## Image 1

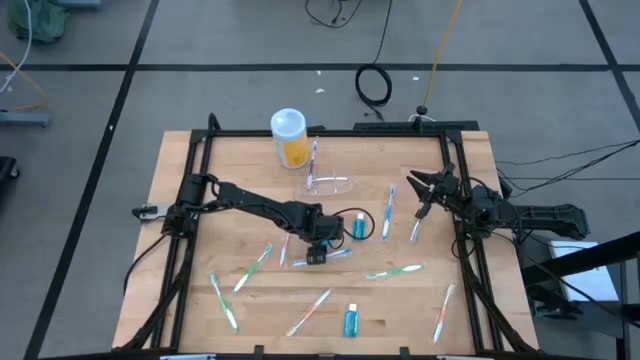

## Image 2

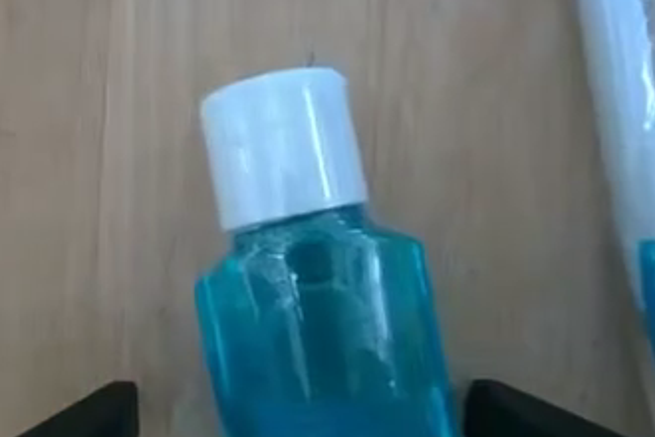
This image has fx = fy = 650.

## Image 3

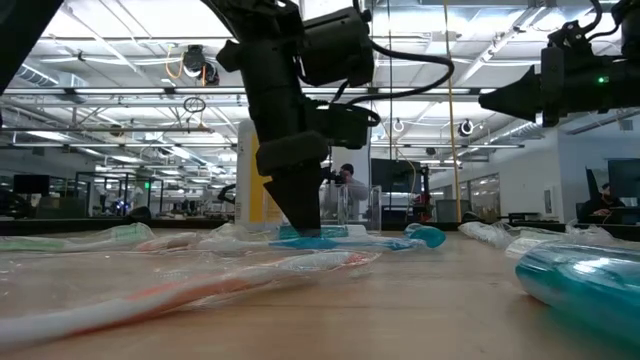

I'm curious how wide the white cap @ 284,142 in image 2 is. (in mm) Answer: 22 mm.
